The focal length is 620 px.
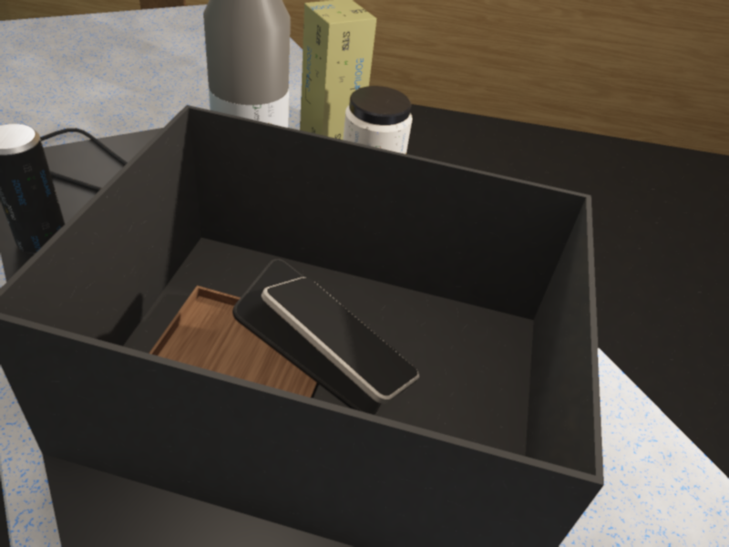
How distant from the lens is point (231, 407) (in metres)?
0.396

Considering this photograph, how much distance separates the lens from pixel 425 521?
43.0 cm

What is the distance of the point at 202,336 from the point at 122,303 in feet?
0.271

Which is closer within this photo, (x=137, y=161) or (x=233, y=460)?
(x=233, y=460)

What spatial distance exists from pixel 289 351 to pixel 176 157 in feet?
0.746

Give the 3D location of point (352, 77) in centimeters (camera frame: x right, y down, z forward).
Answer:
(-1.6, -25.9, 81.6)

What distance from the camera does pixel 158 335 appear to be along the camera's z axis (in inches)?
24.04

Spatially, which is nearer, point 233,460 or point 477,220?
point 233,460

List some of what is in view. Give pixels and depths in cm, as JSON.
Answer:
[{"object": "can", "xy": [27, 189], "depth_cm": 62.2}, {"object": "phone", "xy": [342, 338], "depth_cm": 52.5}, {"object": "box", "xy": [333, 63], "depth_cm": 78.8}]

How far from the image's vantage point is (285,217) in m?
0.672

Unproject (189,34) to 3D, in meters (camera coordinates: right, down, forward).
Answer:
(-0.323, -0.440, 1.139)

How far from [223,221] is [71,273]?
0.234 meters

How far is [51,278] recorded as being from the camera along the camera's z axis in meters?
0.459

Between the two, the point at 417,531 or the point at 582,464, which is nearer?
the point at 582,464

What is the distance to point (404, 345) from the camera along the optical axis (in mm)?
635

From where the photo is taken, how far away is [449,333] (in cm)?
65.4

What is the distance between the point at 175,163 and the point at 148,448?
284 mm

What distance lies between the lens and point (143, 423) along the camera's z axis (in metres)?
0.437
